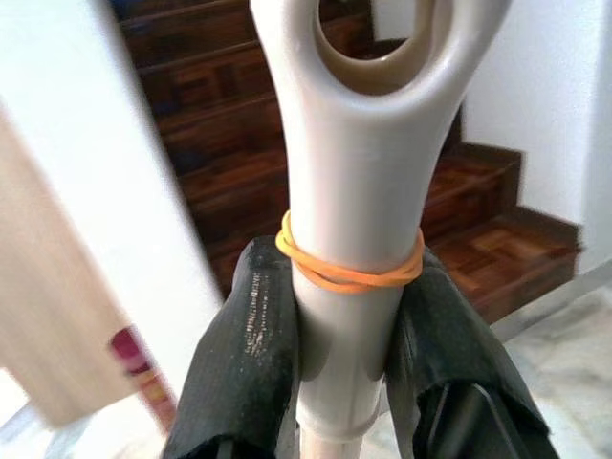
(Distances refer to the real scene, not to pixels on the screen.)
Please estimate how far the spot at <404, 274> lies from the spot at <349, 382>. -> 1.2 inches.
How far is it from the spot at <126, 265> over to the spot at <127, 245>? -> 1.2 inches.
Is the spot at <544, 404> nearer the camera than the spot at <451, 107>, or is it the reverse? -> The spot at <451, 107>.
